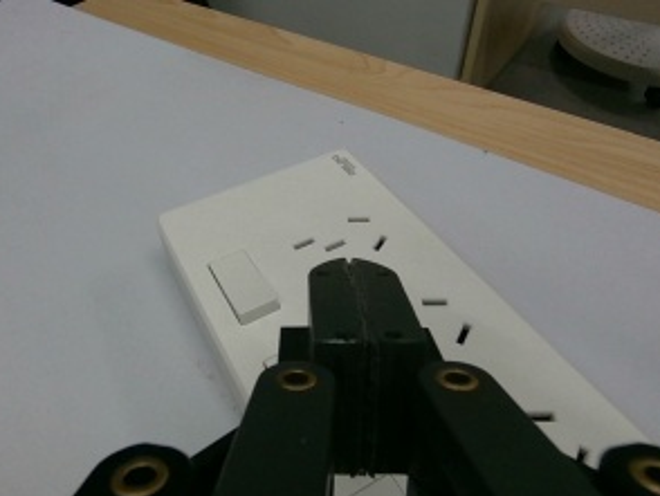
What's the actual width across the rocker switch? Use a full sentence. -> A grasp on the rocker switch requires a jaw opening of about 1.4 centimeters.
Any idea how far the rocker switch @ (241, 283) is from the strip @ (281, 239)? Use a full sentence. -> A string stretched from the rocker switch to the strip would measure 2.4 centimeters.
